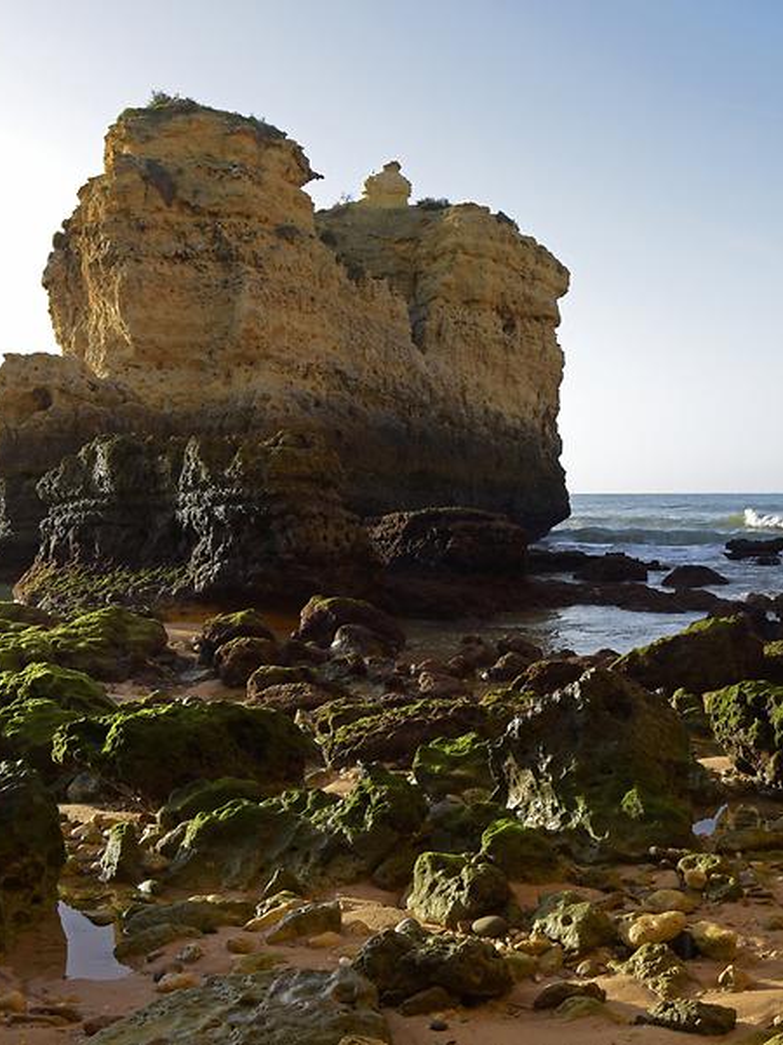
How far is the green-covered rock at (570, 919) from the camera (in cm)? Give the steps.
Edges: (532, 924), (616, 924)
True size ~ 34.4 cm
Apparent size = 616 - 532 = 84 px
Focal length ~ 1000 px
Depth = focal length * true size / apparent size = 1000 * 34.4 / 84 = 409.5 cm
